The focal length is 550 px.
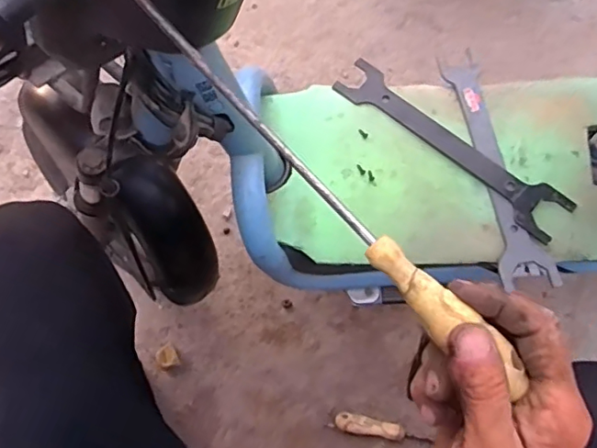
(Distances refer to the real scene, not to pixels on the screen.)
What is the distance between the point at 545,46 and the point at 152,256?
97.4 centimetres

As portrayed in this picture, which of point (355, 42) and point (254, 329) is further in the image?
point (355, 42)

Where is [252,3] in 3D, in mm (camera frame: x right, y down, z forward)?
(-109, -521, 1296)

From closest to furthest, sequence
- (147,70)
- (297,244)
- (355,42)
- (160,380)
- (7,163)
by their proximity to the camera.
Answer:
(147,70)
(297,244)
(160,380)
(7,163)
(355,42)

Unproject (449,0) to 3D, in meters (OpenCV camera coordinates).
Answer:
(0.355, -0.525, 1.289)

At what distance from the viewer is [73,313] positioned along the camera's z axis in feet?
1.778

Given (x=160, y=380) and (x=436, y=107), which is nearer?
(x=436, y=107)

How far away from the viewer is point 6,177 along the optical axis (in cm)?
110.5

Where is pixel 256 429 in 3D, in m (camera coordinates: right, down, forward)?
(-0.067, 0.328, 0.877)

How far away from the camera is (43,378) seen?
20.28 inches

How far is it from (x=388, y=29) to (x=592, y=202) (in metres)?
0.718

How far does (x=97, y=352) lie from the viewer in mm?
547

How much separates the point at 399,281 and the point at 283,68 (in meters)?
1.014

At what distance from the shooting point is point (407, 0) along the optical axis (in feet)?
4.226

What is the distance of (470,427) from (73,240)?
1.438 ft

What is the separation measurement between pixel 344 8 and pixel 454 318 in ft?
3.768

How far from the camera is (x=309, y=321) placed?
0.962m

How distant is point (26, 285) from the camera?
0.535 metres

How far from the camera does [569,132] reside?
2.307ft

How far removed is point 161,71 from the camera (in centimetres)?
44.5

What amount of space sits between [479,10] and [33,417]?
3.966 feet

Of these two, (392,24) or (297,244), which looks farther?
(392,24)

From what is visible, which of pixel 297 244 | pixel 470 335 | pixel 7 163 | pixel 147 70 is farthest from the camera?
pixel 7 163
